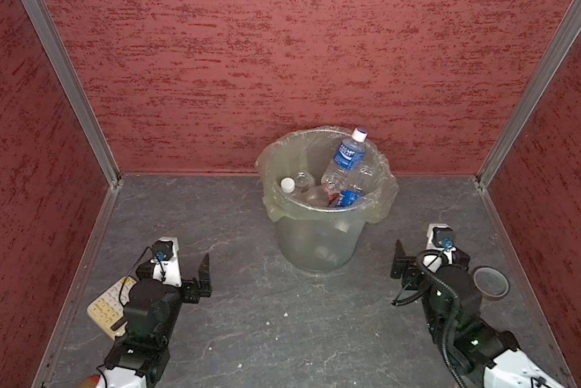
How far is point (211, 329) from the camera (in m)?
0.925
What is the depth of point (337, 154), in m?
0.908
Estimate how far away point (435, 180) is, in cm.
123.4
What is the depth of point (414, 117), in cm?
109.5
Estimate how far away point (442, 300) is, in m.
0.597
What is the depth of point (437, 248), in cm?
66.2
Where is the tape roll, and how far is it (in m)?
(490, 282), 1.003 m
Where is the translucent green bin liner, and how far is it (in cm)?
(321, 171), 97.0 cm
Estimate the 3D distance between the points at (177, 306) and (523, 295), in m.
0.861
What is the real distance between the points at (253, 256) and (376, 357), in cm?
40.0
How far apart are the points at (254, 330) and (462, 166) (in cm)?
83.7
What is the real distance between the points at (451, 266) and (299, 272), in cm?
47.3
